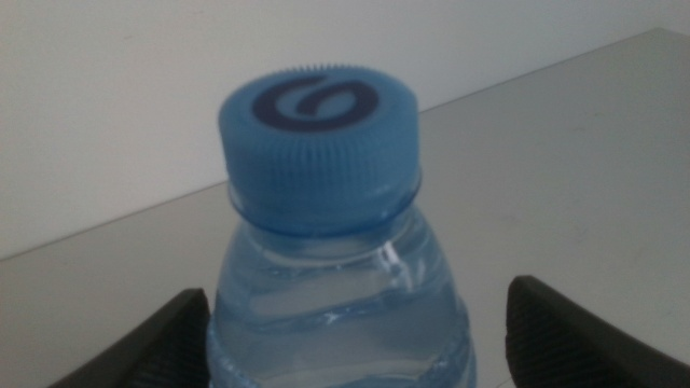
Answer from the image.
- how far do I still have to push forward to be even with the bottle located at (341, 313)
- 12.1 cm
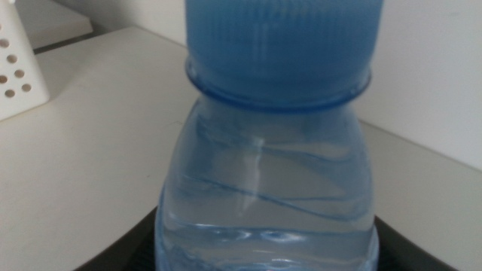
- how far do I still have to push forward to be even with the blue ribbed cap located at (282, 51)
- 24.6 cm
